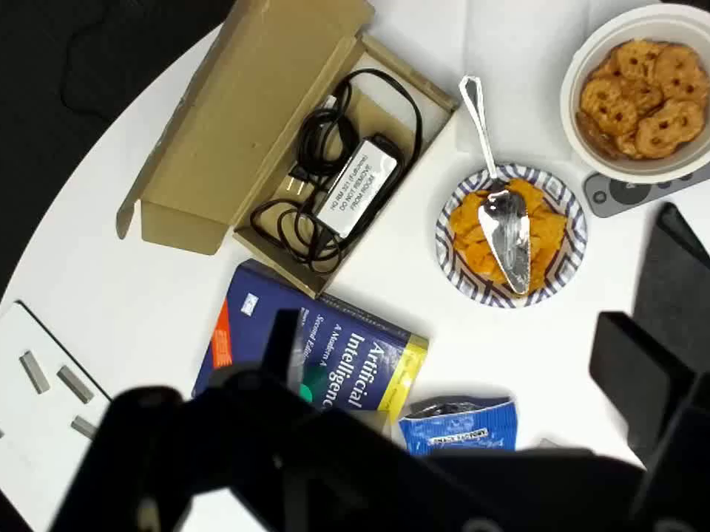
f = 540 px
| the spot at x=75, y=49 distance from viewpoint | 152 centimetres. |
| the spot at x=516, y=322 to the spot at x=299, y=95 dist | 34 centimetres. |
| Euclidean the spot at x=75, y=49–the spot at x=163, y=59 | 28 centimetres. |
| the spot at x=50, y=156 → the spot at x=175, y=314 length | 118 centimetres. |
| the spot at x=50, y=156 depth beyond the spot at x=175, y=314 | 89 centimetres. |
